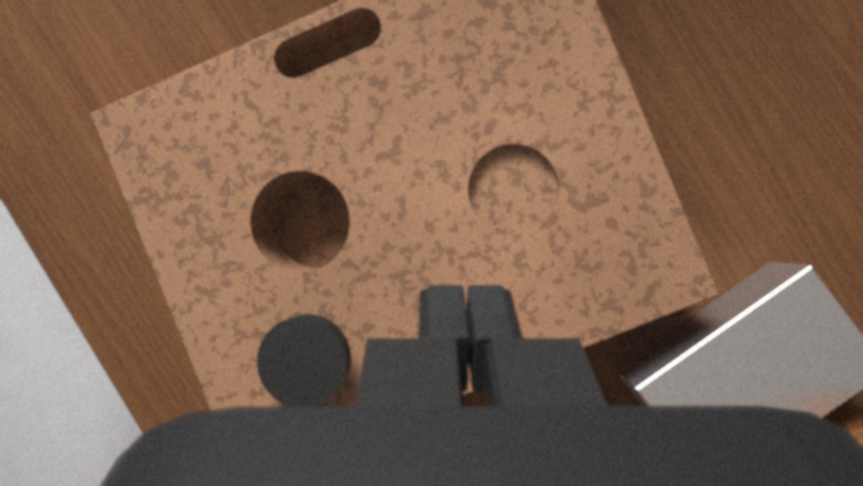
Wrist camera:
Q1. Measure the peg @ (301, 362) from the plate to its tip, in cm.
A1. 0.9

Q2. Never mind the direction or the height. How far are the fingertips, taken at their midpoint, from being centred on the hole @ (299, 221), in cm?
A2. 7.0

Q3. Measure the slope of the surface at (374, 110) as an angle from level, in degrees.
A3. 0

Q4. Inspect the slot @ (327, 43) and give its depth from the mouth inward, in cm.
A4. 2.3

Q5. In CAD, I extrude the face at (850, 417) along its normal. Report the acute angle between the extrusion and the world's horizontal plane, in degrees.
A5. 0

